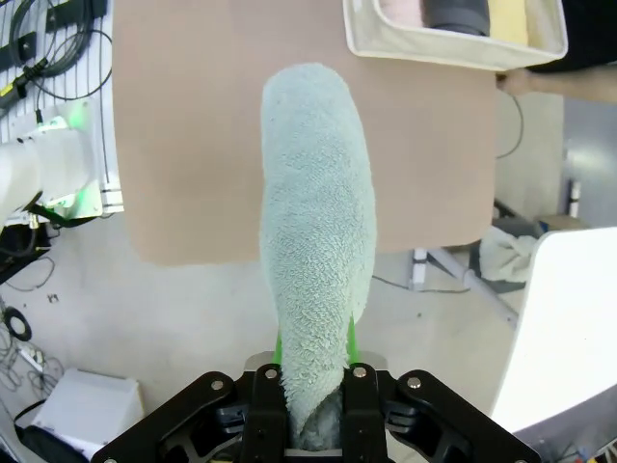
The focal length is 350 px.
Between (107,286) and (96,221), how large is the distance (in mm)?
320

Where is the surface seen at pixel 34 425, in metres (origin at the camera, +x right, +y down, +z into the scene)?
(-1.320, 0.893, 1.123)

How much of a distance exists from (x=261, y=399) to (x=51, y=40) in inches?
31.55

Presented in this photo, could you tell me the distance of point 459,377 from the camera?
182.7 cm

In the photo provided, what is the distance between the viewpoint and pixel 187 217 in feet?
1.649

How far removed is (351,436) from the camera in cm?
7.7

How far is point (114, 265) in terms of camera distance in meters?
1.424

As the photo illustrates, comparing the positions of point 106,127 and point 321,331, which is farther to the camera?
point 106,127

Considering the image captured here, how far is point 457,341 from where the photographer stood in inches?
68.33

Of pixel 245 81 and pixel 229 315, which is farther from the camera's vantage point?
pixel 229 315

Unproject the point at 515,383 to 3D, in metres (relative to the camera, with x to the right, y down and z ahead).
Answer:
(0.509, 0.354, 0.708)

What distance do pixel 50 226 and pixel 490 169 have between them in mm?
1699

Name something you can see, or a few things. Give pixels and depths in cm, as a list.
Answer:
- pale teal-grey towel (317, 242): 12.1 cm
- dark grey rolled towel (458, 14): 31.0 cm

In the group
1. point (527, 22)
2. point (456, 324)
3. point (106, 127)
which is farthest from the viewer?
point (456, 324)

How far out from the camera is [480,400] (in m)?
1.924

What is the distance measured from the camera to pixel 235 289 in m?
1.515

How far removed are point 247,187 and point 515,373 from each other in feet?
2.409

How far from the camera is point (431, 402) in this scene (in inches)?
3.47
